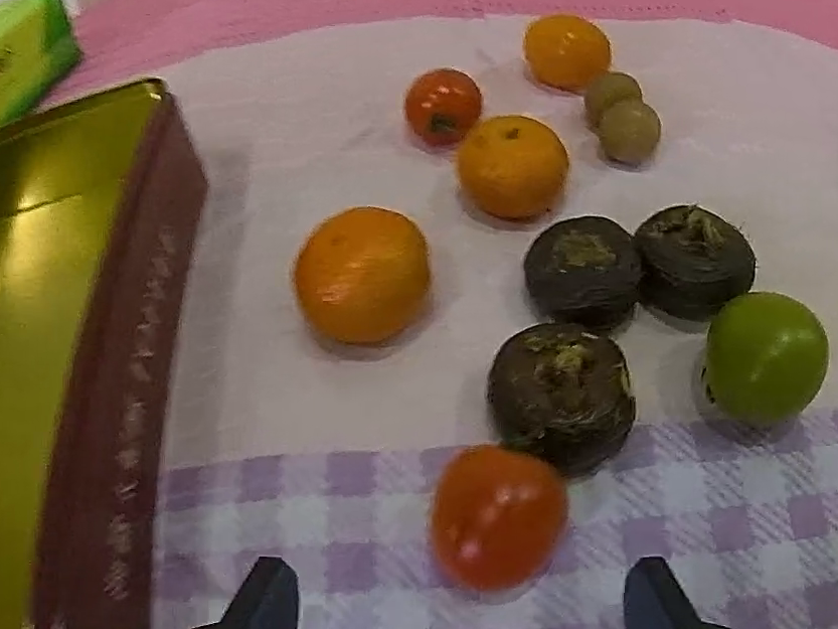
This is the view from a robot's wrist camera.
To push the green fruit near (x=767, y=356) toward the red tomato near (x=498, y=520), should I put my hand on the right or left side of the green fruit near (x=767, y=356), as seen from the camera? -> Right.
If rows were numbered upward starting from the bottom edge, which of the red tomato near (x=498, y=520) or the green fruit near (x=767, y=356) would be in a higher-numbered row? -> The green fruit.
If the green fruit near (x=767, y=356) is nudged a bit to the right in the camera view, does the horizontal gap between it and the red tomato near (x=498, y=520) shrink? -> No.
